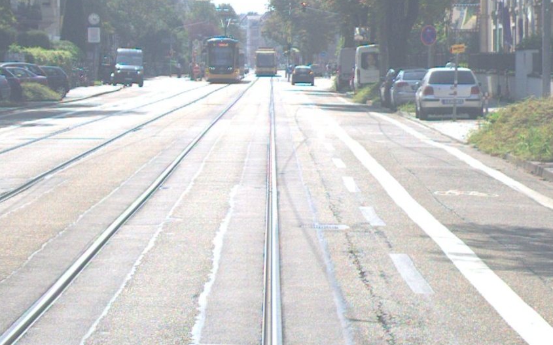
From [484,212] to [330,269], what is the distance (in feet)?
24.0

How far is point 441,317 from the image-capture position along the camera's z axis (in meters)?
13.8

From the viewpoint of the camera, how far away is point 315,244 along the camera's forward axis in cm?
1897

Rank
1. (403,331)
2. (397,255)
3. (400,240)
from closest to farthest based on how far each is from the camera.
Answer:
(403,331) → (397,255) → (400,240)

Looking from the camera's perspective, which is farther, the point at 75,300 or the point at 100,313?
the point at 75,300

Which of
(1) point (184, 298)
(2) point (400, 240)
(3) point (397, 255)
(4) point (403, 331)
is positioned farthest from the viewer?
(2) point (400, 240)

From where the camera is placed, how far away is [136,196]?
1014 inches

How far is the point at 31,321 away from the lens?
43.7 ft

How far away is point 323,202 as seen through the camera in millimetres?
25017

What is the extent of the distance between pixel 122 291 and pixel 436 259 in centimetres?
361

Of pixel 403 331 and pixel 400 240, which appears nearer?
pixel 403 331

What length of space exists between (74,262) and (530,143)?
21650 mm

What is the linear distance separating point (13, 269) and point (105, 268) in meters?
0.75

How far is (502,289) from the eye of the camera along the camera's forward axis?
15.8 m

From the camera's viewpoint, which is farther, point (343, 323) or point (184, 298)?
point (184, 298)

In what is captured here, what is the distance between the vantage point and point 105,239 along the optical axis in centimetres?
1940

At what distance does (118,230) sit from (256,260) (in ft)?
10.0

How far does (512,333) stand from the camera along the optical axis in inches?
515

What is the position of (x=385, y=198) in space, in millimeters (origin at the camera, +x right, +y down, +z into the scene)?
(1268, 296, 25951)

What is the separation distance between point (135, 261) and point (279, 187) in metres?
10.4

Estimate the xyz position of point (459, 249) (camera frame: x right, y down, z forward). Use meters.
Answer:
(1.55, 0.64, 18.96)

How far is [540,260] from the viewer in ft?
60.2

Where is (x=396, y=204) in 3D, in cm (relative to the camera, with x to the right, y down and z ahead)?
(134, 36, 2489)
